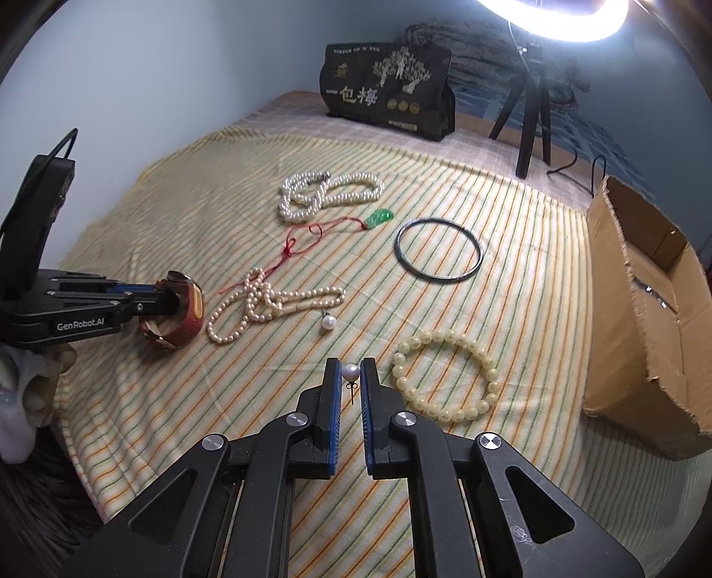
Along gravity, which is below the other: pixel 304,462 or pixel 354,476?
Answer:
pixel 354,476
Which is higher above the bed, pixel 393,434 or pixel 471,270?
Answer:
pixel 393,434
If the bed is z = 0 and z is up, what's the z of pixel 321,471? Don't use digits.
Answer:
seven centimetres
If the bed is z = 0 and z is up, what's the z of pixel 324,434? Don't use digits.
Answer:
seven centimetres
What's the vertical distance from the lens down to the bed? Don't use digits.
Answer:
fifteen centimetres
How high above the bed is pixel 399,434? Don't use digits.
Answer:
six centimetres
